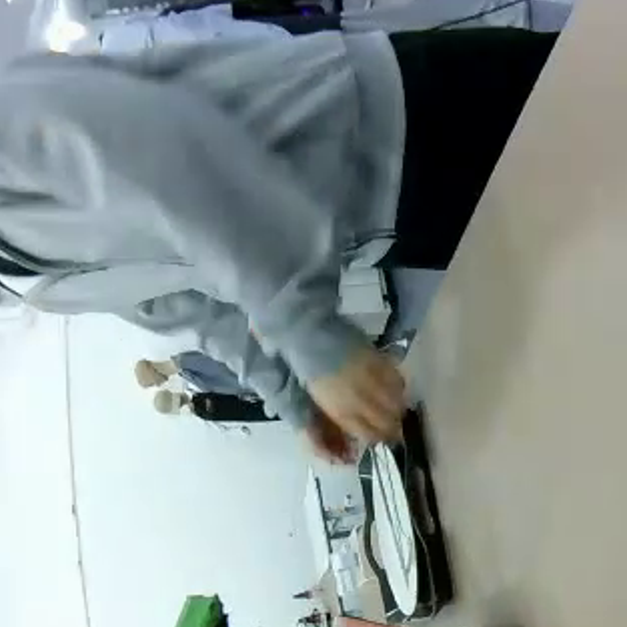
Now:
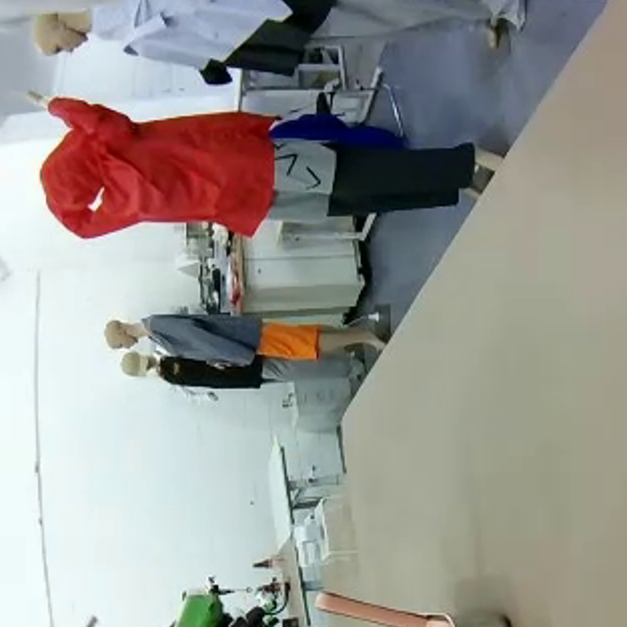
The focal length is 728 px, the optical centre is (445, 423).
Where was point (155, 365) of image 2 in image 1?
[187, 402]
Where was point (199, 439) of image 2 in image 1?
[234, 474]
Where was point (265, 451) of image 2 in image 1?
[301, 483]
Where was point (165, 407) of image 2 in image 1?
[198, 443]
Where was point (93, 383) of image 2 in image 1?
[126, 422]
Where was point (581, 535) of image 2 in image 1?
[589, 544]
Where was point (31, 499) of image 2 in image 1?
[69, 540]
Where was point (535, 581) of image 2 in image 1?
[550, 594]
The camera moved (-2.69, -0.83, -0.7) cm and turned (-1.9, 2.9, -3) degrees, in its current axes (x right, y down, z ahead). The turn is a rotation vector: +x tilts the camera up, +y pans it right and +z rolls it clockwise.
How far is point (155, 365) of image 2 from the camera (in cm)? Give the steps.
In image 1: (187, 402)
Lens distortion: too large to triangulate
Depth ≈ 478.8 cm
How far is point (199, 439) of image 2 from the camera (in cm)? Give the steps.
In image 1: (234, 474)
Lens distortion: too large to triangulate
Depth ≈ 539.2 cm
